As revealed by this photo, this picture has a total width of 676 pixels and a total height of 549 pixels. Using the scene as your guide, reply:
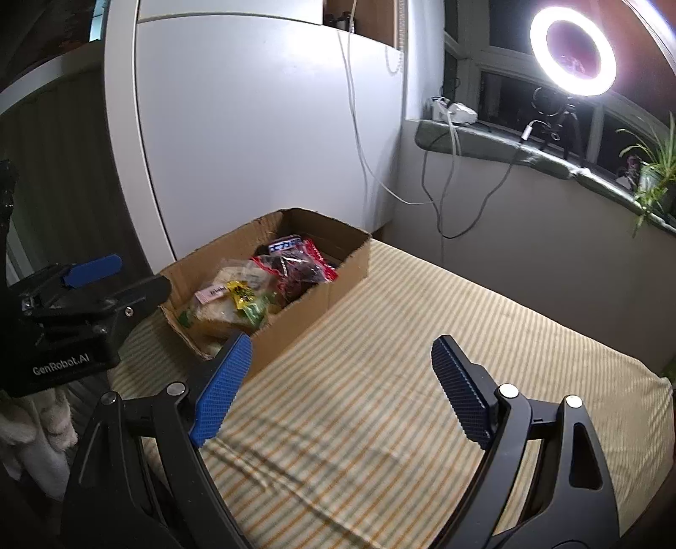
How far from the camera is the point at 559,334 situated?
262 mm

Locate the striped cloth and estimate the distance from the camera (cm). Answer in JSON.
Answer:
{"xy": [423, 338], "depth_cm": 28.2}

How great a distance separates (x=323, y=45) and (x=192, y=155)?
0.300 metres

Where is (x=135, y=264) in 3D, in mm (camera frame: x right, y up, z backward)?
(-277, 3, -274)

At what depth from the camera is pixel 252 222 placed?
0.378 meters

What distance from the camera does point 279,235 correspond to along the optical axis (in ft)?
1.398

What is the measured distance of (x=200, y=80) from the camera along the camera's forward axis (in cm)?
22.8

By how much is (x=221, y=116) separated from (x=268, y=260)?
207mm

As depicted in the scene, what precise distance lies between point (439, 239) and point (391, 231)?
16.5 cm

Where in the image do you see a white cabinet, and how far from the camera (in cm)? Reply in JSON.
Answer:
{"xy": [254, 127], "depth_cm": 32.7}

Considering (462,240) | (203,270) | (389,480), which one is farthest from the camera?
(462,240)

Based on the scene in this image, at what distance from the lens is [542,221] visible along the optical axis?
1.595ft

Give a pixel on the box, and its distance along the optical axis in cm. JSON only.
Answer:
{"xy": [313, 304], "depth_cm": 27.3}

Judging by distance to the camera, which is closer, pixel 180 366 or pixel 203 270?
pixel 180 366

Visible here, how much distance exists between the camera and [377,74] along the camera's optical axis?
0.471 m

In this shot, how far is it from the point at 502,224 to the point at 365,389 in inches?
22.04

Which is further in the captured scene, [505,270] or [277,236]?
[505,270]

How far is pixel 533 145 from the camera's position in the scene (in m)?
0.479

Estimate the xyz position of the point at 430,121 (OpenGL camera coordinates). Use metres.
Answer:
(0.237, 0.378, -0.576)

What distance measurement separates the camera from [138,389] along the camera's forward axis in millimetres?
202
